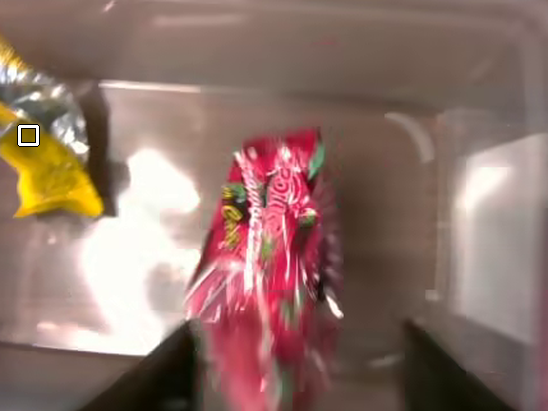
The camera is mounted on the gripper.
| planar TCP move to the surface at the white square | 0.144 m to the left, 0.004 m up |
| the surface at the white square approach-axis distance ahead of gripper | 0.137 m |
